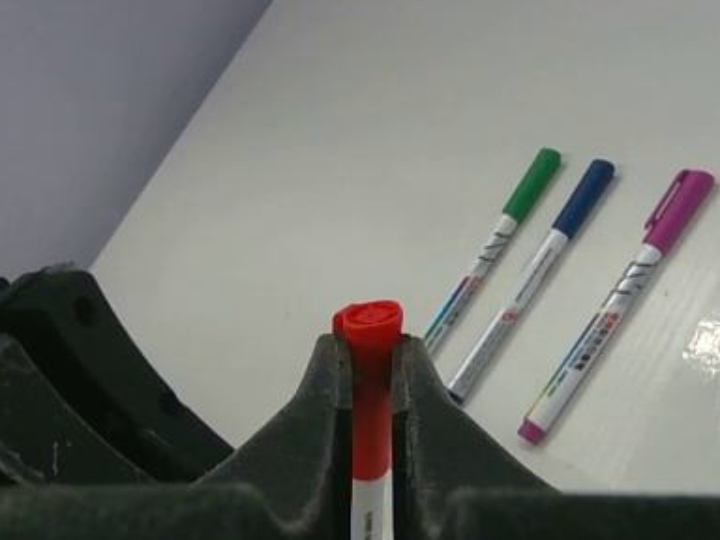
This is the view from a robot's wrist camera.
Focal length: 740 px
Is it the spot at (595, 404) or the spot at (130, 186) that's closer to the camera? The spot at (595, 404), it seems.
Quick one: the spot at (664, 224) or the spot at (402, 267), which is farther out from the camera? The spot at (402, 267) is more distant.
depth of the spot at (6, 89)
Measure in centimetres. Somewhere near 64.4 cm.
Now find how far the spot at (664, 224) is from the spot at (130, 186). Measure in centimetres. Straight line: 55.1 cm.
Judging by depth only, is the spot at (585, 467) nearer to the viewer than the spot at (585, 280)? yes
